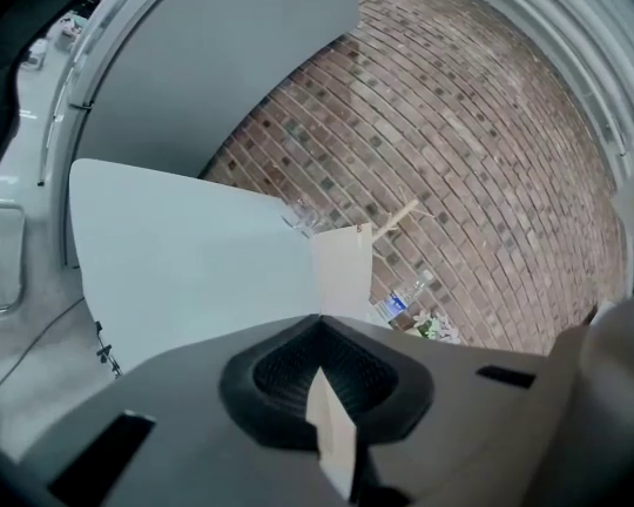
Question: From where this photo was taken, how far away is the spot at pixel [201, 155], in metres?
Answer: About 0.565 m.

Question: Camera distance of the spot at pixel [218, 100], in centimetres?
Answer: About 40.7 cm.

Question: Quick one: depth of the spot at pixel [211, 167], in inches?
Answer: About 27.2 in.

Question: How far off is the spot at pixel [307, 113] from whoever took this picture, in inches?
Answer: About 22.0 in.

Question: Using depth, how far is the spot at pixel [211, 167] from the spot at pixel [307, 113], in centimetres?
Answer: About 49.1 cm.

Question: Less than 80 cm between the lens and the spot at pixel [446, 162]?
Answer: Yes.

